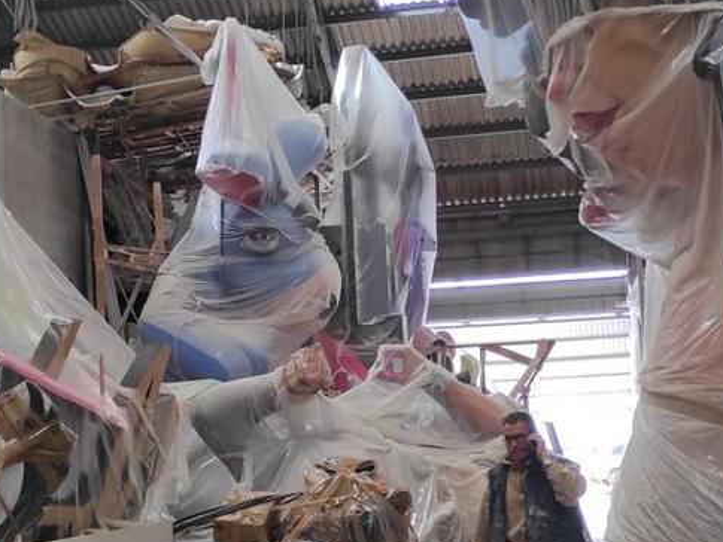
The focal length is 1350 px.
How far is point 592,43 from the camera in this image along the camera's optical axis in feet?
10.2

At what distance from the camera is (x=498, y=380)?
16.8 metres

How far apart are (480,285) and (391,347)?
27.3 ft

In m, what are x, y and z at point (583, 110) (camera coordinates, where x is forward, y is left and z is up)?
(3.15, -0.52, 0.37)

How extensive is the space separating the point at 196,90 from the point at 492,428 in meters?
2.90

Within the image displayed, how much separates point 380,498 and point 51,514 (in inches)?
68.0

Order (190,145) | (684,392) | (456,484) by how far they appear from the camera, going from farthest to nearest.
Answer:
(190,145), (456,484), (684,392)

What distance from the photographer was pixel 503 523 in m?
6.64

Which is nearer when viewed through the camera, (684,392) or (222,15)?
(684,392)

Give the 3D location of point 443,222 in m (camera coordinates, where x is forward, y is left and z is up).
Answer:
(16.44, -0.99, 0.59)

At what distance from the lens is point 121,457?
563cm

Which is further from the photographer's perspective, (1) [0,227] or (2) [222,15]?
(2) [222,15]

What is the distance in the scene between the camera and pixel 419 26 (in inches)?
497

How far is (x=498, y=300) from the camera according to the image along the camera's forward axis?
16.5m

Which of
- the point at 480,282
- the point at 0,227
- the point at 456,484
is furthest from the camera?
the point at 480,282

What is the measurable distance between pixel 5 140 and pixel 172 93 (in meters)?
1.30

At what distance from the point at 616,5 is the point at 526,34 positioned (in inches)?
16.9

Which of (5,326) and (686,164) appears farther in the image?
(5,326)

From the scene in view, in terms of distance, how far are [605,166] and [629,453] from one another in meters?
0.68

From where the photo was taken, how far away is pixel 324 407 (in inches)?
294

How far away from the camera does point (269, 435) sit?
24.5ft

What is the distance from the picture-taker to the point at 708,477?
295cm

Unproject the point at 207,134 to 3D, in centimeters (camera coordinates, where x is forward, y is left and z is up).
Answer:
(757, 87, 77)
